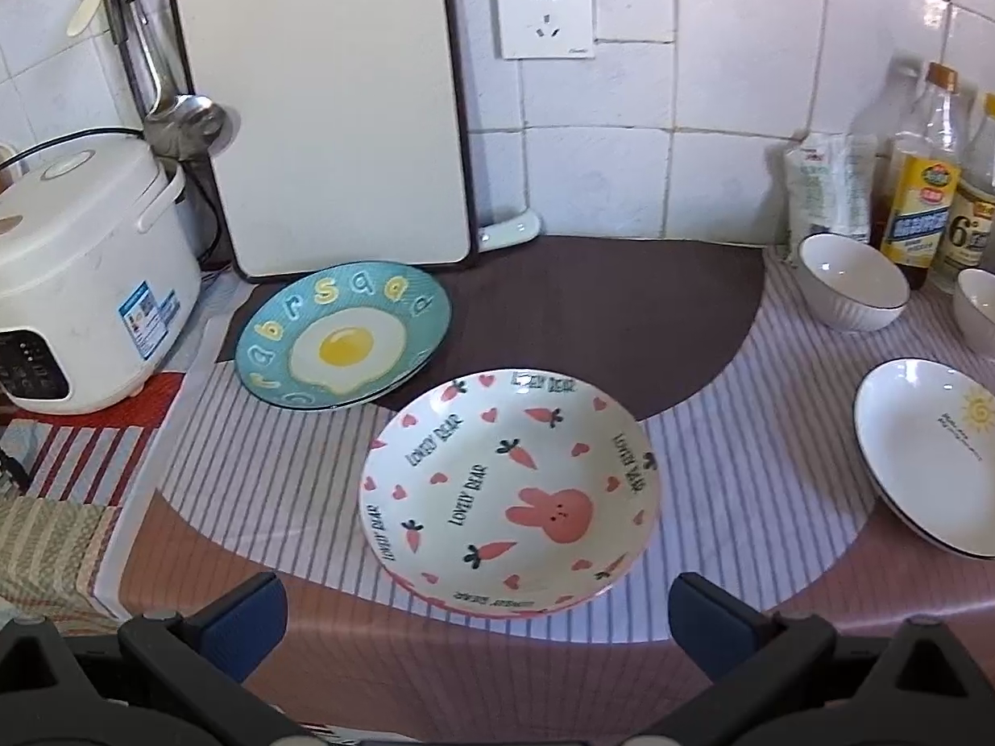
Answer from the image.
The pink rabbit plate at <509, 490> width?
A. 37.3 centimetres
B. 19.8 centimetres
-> B. 19.8 centimetres
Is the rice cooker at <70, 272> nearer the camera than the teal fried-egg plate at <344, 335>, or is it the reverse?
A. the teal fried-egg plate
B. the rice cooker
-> B. the rice cooker
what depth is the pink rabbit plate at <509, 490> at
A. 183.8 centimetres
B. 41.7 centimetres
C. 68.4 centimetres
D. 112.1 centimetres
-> B. 41.7 centimetres
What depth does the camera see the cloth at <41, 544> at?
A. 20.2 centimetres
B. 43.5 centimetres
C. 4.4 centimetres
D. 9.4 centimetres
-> B. 43.5 centimetres
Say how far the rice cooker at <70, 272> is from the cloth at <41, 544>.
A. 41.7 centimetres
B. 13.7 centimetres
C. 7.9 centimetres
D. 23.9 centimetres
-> D. 23.9 centimetres
